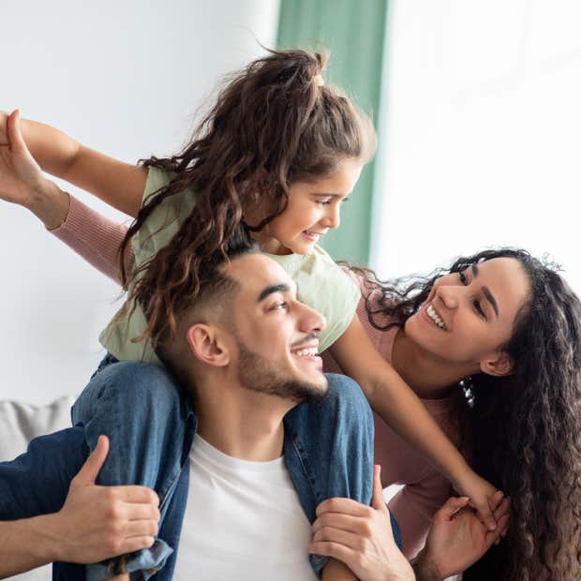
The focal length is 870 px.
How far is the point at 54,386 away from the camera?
9.97 ft

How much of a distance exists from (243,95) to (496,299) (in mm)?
686

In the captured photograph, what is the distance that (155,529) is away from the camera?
4.54ft

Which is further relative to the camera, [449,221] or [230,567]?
[449,221]

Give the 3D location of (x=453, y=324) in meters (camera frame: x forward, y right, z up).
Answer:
(1.87, 0.35, -0.07)

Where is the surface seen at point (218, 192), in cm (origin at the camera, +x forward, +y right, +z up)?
(166, -14, 19)

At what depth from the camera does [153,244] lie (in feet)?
5.65

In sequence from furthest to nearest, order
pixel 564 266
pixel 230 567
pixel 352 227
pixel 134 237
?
1. pixel 352 227
2. pixel 564 266
3. pixel 134 237
4. pixel 230 567

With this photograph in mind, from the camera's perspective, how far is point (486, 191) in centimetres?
294

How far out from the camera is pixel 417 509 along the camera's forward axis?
6.94 ft

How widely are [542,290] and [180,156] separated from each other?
83 cm

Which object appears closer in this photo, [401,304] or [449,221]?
[401,304]

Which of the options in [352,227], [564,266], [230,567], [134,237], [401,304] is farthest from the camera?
[352,227]

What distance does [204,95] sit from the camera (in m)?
3.37

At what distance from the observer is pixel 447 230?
3045mm

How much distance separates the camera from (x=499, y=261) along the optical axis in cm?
191

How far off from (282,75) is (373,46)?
1.65m

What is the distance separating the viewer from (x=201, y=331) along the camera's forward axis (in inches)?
61.4

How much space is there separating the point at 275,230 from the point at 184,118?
172 cm

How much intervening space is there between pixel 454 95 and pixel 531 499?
1691 millimetres

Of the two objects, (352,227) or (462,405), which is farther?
(352,227)

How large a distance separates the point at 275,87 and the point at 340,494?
2.63 ft

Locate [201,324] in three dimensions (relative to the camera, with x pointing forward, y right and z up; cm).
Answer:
(156, -16, -6)
